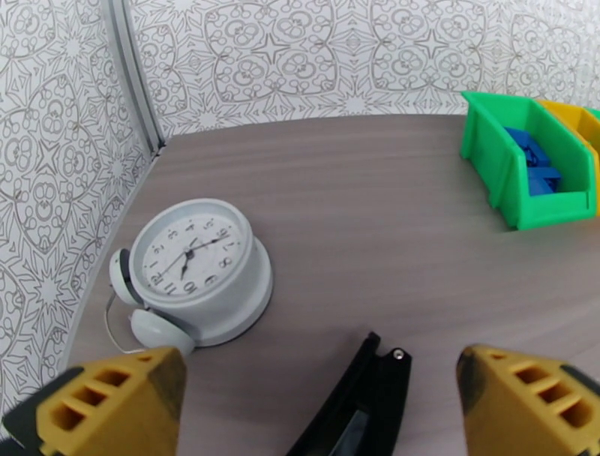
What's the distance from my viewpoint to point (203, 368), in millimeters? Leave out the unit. 199
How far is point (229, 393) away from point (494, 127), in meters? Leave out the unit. 0.329
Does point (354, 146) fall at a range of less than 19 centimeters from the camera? no
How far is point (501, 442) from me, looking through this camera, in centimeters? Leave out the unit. 5.4
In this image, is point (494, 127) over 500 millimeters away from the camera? no
